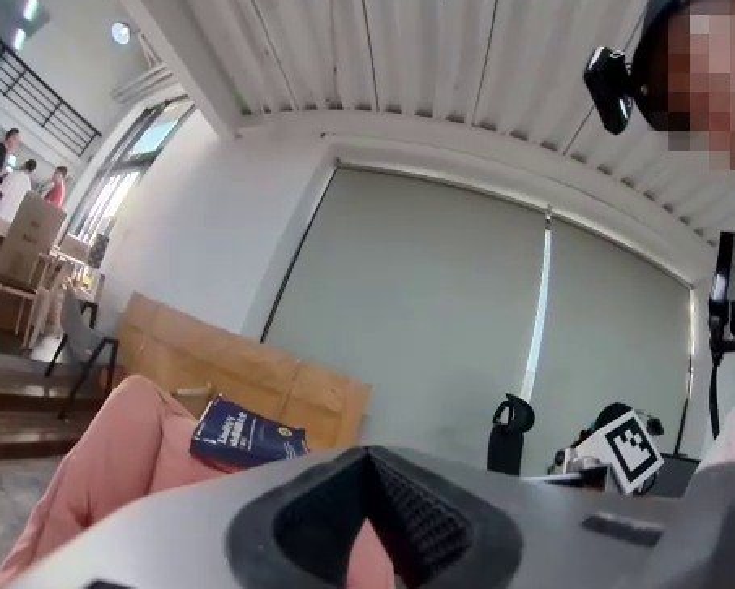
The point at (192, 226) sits 171 centimeters from the camera.
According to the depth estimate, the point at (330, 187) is 188 centimeters from the camera.
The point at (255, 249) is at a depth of 154 centimeters.
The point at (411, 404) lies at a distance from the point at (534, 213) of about 162 centimeters.
